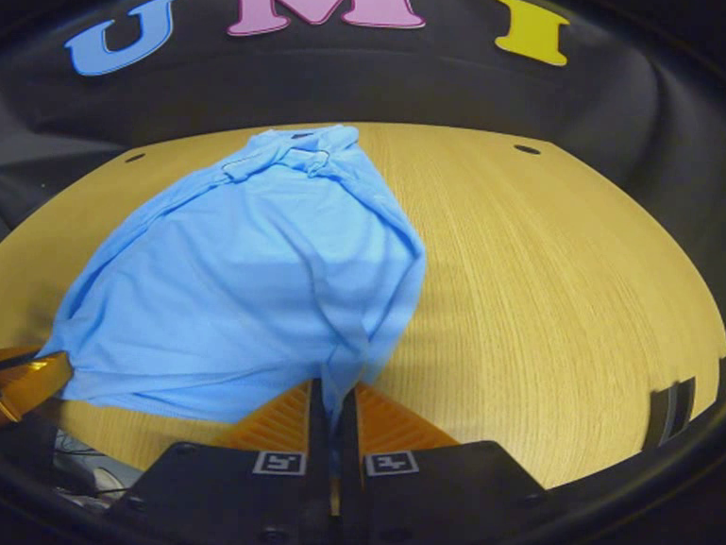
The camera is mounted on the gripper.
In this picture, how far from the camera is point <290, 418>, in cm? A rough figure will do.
10

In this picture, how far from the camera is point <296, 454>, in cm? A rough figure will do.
7

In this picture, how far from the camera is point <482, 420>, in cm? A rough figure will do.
14

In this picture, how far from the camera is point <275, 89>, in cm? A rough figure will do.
61

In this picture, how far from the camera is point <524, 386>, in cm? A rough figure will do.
16

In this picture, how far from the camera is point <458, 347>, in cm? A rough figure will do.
19

